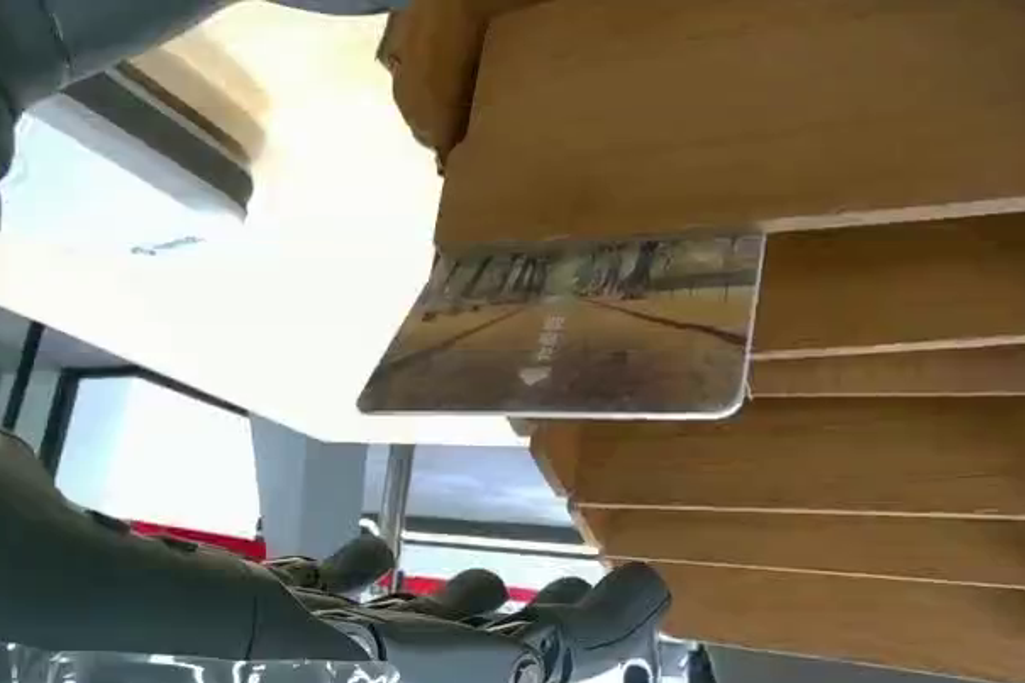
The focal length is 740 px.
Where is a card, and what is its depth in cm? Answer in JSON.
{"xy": [580, 327], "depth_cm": 10.6}
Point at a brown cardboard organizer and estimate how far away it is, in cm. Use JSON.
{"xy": [849, 119], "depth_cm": 10.7}
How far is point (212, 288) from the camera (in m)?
0.385
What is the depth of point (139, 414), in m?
3.387
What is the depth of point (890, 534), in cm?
17.4
